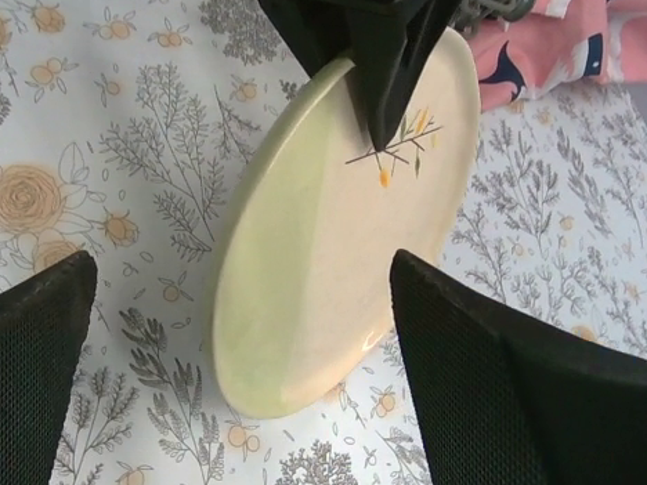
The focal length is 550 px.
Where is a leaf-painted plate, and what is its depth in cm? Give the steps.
Pixel: (324, 210)
Edge pixels: (227, 399), (453, 32)
Apparent size = sqrt((453 - 227)^2 + (399 - 32)^2) = 431 px
True size: about 19.2 cm
Distance = focal length * true size / apparent size = 550 * 19.2 / 431 = 24.5 cm
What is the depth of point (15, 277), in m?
0.29
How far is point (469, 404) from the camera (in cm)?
9.6
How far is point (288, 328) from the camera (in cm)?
24.7
